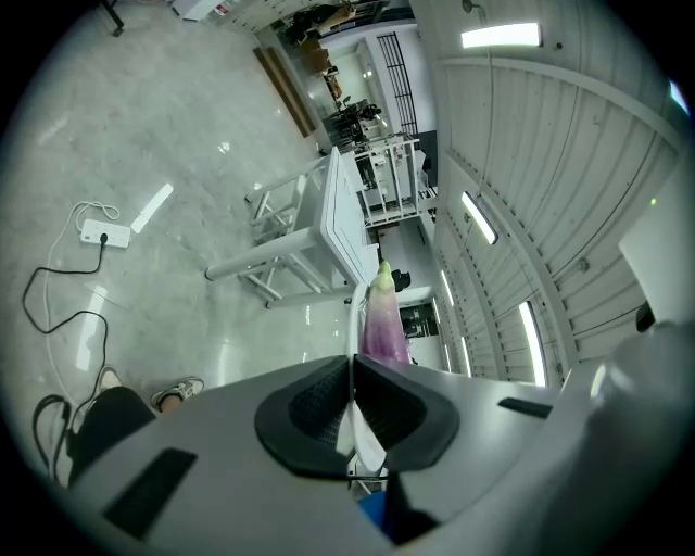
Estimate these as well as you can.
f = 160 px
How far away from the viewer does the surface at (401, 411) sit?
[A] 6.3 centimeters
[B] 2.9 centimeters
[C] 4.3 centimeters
[A] 6.3 centimeters
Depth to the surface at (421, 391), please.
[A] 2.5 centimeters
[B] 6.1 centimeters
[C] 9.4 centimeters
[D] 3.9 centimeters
[B] 6.1 centimeters
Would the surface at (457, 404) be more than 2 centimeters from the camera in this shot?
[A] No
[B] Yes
[B] Yes
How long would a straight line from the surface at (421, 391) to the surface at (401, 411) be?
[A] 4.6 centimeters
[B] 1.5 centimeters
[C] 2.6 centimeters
[B] 1.5 centimeters
